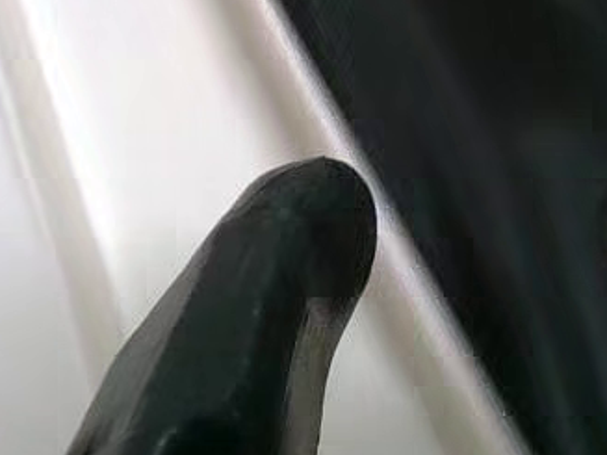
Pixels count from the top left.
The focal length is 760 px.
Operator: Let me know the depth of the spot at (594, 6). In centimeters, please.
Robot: 20.1
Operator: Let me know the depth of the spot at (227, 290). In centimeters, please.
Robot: 6.9
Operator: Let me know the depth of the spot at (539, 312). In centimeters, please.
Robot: 15.6
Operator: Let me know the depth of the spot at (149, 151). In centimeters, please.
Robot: 17.2
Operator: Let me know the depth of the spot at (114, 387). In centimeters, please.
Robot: 6.7
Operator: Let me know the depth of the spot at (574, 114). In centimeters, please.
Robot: 18.6
